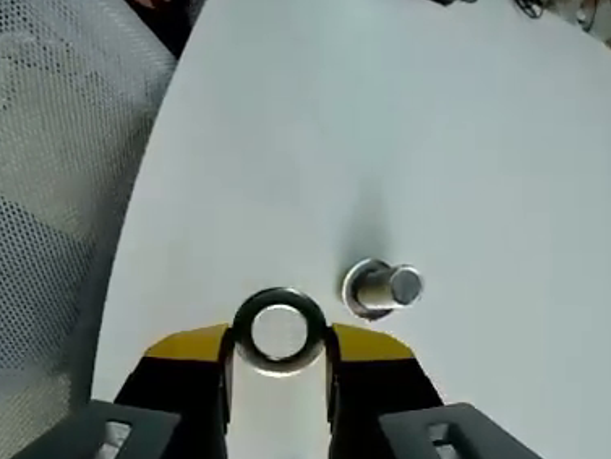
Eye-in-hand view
Operator: What depth would a depth sensor at the camera report for the surface at (190, 133)? (Unit: cm)
Robot: The depth is 22.1 cm.
Operator: which one closer to camera, the surface at (483, 7) or the surface at (83, 224)?
Robot: The surface at (83, 224), by the look of it.
Operator: Which is more close to camera, the surface at (59, 172) or the surface at (94, 182)?
Robot: The surface at (59, 172) is nearer the lens.
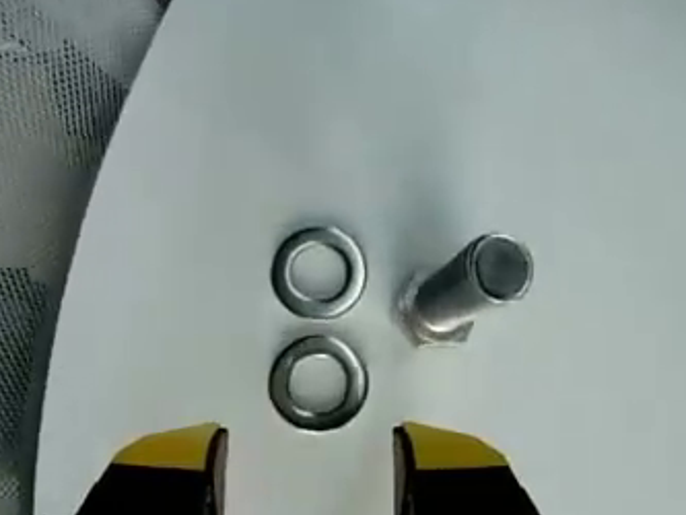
Operator: What depth would a depth sensor at the camera report for the surface at (235, 46)? (Unit: cm)
Robot: The depth is 19.6 cm.
Operator: which one closer to camera, the surface at (211, 128) or the surface at (192, 384)?
Robot: The surface at (192, 384), by the look of it.
